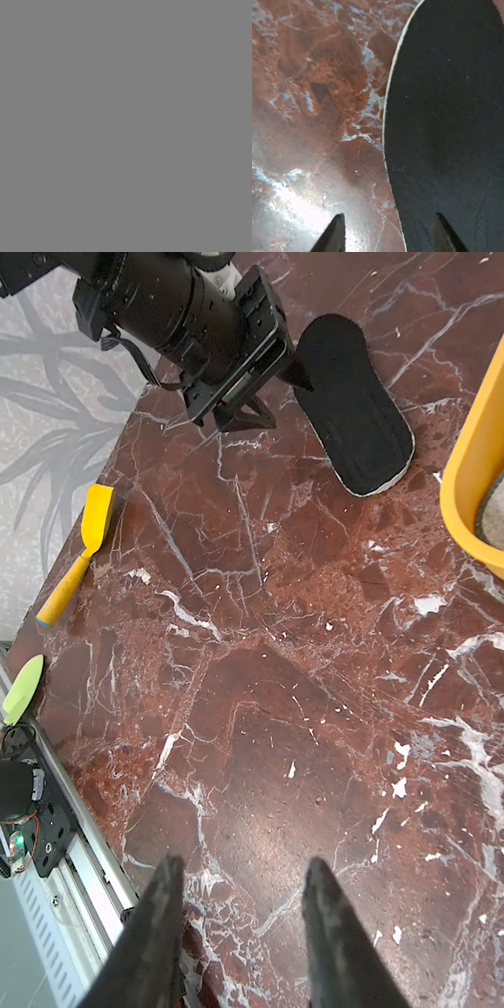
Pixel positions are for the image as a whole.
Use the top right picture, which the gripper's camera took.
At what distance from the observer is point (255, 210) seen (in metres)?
0.113

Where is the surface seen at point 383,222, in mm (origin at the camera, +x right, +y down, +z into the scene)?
(4, 58, 125)

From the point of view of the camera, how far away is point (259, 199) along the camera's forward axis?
0.366 feet

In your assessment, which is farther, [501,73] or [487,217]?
[487,217]

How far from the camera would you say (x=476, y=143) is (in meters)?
0.109

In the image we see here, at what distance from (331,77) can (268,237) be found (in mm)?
96

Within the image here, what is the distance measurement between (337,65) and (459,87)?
0.065m

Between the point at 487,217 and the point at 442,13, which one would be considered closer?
the point at 442,13

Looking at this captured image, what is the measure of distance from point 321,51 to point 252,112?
0.045 m

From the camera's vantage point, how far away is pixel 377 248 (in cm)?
13.0

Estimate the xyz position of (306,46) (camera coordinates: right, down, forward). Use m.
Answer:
(-0.034, -0.036, 0.092)

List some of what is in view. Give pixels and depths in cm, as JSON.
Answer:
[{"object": "black insole", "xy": [452, 95], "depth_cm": 10.0}]

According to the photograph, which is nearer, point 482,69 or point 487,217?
point 482,69

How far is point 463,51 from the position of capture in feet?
0.312

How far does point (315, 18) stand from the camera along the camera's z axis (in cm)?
8.9

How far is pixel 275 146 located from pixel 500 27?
0.135m

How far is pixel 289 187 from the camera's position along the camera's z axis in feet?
0.365

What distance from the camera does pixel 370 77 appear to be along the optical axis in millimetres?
99
